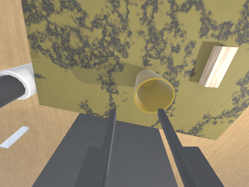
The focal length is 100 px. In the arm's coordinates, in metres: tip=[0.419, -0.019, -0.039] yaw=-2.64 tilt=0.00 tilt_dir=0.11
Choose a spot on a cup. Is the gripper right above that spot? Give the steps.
Cup: pixel (152, 92)
Going straight down, the gripper lands at: (134, 93)
Offset right in the image: about 0.050 m
Offset up in the image: about -0.032 m
Image right, in the arm's axes = (cos(yaw), sin(yaw)) = (cos(-2.64), sin(-2.64)) = (-0.877, -0.481)
Image up, in the arm's axes = (-sin(yaw), cos(yaw)) = (0.481, -0.877)
Move = offset right * image right + offset up * image up = 0.050 * (-0.877, -0.481) + (-0.032) * (0.481, -0.877) = (-0.059, 0.004) m
Goal = tip + move = (0.419, -0.019) + (-0.059, 0.004) = (0.360, -0.015) m
Length of the move = sqrt((-0.059)^2 + 0.004^2) = 0.059 m
Lined up (within 0.02 m)? 0.059 >= 0.02, so no
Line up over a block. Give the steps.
Block: pixel (217, 66)
Going straight down, the gripper lands at: (134, 93)
Offset right in the image: about 0.194 m
Offset up in the image: about 0.028 m
Image right, in the arm's axes = (cos(yaw), sin(yaw)) = (cos(-2.64), sin(-2.64)) = (-0.877, -0.481)
Image up, in the arm's axes = (-sin(yaw), cos(yaw)) = (0.481, -0.877)
Move = offset right * image right + offset up * image up = 0.194 * (-0.877, -0.481) + 0.028 * (0.481, -0.877) = (-0.157, -0.118) m
Goal = tip + move = (0.419, -0.019) + (-0.157, -0.118) = (0.262, -0.137) m
Length of the move = sqrt((-0.157)^2 + (-0.118)^2) = 0.196 m
Lined up before moving (within 0.02 m)? 0.196 >= 0.02, so no
